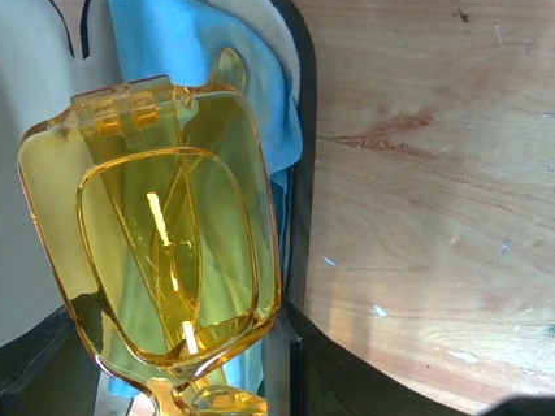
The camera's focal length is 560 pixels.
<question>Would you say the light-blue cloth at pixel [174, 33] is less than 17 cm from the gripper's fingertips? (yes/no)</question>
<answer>Yes.</answer>
